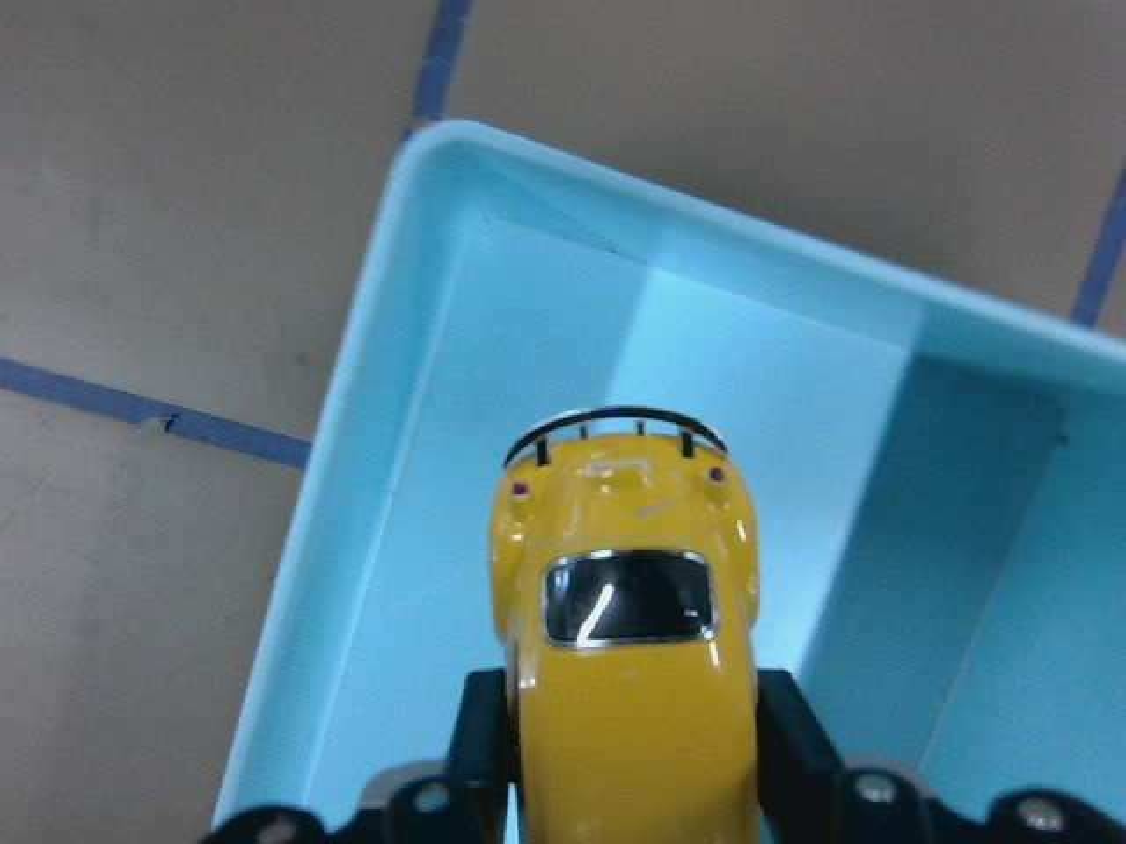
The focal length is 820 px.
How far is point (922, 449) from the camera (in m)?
0.286
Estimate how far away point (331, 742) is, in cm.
28.8
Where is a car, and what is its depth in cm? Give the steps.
Pixel: (623, 552)
Edges: (495, 625), (752, 625)
Size in the image = 752 - 495 = 257 px
True size: about 4.6 cm
Distance from the camera = focal length * true size / size in the image = 820 * 4.6 / 257 = 14.7 cm
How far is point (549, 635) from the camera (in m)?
0.135
